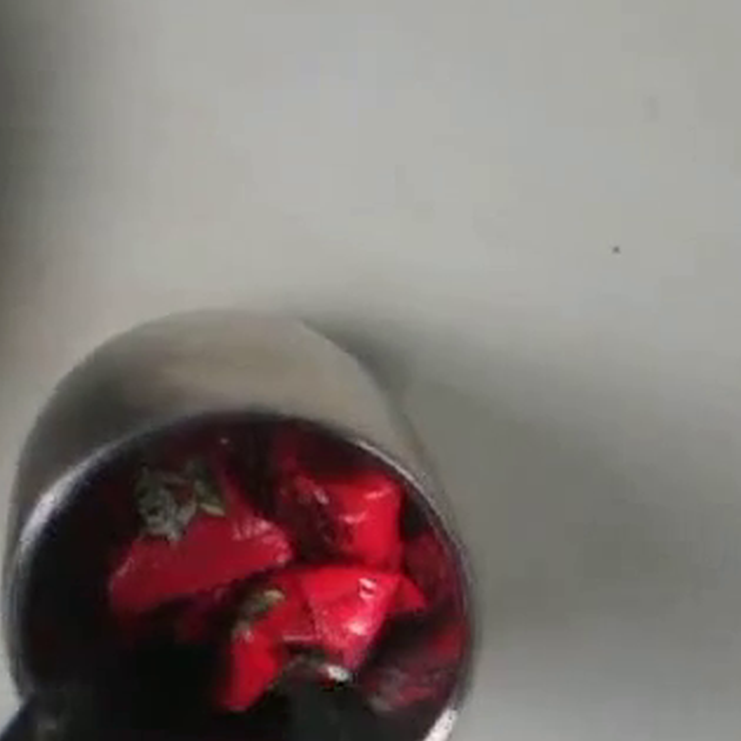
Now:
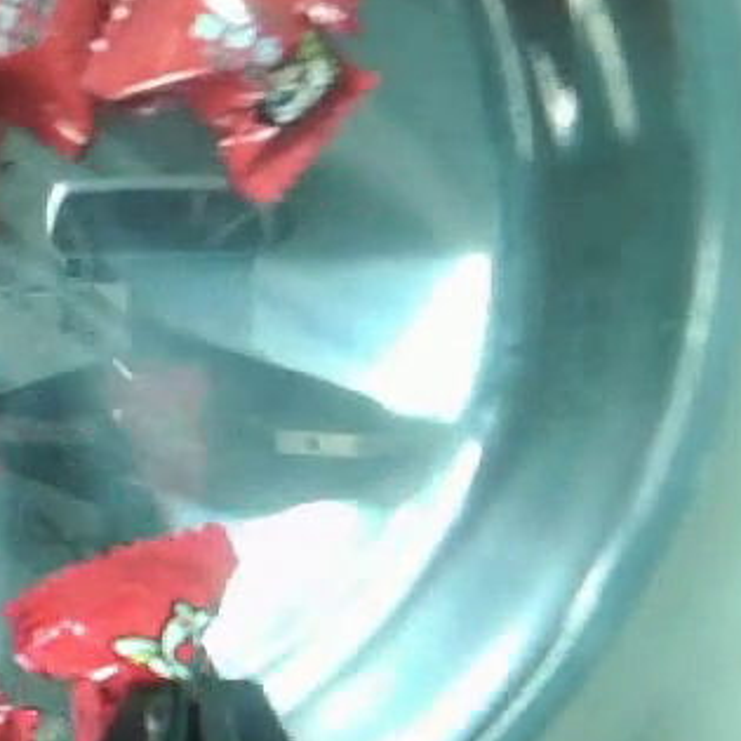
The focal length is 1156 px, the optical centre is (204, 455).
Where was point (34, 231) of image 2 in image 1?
out of view
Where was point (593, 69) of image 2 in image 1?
out of view
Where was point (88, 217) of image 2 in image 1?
out of view
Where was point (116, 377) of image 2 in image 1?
out of view
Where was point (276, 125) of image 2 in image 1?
out of view
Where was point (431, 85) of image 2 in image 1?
out of view
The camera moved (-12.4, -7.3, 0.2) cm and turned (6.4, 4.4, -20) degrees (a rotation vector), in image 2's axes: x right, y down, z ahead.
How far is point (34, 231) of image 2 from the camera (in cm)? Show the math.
In image 1: out of view, so can't triangulate
Depth ≈ 19.8 cm
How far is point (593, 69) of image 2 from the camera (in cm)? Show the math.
In image 1: out of view, so can't triangulate
Depth ≈ 17.7 cm
